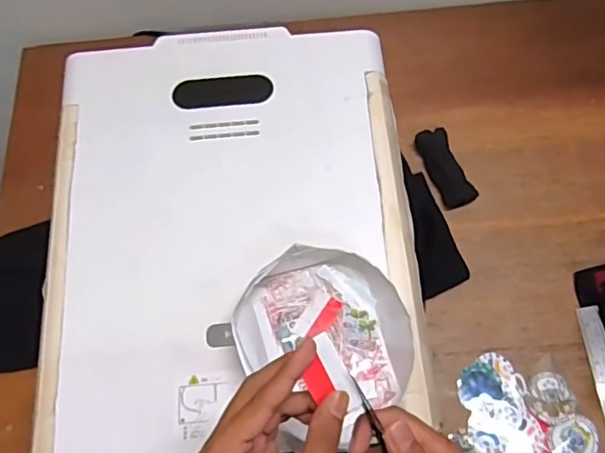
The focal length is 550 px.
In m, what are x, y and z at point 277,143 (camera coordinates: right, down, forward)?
(-0.029, -0.098, 0.663)

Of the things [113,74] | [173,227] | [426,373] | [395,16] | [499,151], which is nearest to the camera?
[426,373]

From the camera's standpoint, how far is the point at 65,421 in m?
0.563

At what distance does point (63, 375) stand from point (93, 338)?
4.6 cm

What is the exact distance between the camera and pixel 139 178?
2.136ft

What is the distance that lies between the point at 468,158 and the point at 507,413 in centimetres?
36.8

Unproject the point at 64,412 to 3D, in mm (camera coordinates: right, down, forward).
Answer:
(-237, 186, 567)

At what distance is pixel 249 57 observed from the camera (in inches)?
27.92

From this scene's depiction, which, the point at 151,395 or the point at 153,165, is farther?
the point at 153,165

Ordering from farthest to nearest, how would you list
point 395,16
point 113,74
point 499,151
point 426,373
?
point 395,16 → point 499,151 → point 113,74 → point 426,373

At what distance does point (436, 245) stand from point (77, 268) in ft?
1.497

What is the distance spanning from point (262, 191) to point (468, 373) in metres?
0.360

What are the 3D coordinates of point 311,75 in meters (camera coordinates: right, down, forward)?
(0.011, -0.187, 0.691)

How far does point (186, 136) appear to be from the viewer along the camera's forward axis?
67.4cm

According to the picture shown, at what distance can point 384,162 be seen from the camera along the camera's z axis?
64.6 centimetres

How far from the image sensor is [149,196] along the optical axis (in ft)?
2.104

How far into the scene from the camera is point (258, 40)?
725mm

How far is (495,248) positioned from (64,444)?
1.909 feet

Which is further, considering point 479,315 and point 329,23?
point 329,23

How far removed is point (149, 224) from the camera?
0.629 m

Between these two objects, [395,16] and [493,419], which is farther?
[395,16]

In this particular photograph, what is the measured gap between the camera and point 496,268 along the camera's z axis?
0.759 meters

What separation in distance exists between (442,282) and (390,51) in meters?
0.408
